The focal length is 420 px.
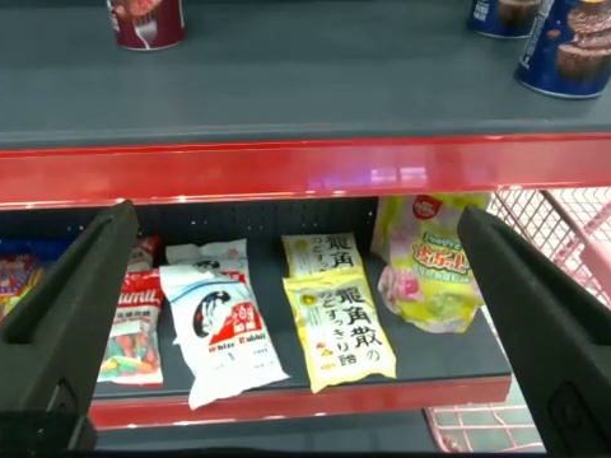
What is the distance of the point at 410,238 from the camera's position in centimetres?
59.9

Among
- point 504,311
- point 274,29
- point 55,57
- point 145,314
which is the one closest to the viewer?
point 504,311

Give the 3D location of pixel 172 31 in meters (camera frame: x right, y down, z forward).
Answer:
(-0.122, -0.180, 0.375)

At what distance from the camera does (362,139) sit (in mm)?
284

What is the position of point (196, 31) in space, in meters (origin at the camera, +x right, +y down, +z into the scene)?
(-0.111, -0.200, 0.419)

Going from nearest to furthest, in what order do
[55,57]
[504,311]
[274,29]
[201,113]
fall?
[504,311] → [201,113] → [55,57] → [274,29]

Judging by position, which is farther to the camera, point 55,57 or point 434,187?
point 55,57

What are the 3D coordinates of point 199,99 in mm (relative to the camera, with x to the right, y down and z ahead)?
(-79, -95, 306)

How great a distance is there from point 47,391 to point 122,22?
1.237ft

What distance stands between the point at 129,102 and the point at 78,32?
0.598ft

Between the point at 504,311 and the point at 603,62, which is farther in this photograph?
the point at 603,62

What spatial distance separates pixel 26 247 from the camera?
0.654 meters

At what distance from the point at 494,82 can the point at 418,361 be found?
0.406 m

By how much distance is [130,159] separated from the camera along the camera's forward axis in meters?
0.262

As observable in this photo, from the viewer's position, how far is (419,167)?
0.956 ft

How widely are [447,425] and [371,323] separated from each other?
46.0 cm

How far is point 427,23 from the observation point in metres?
0.455

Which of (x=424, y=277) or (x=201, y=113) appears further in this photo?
(x=424, y=277)

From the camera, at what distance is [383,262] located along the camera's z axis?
739 mm

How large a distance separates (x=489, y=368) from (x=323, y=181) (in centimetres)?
47.4

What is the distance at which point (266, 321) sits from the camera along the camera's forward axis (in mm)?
631

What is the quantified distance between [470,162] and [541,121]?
5.8cm

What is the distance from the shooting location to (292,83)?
33.4 cm
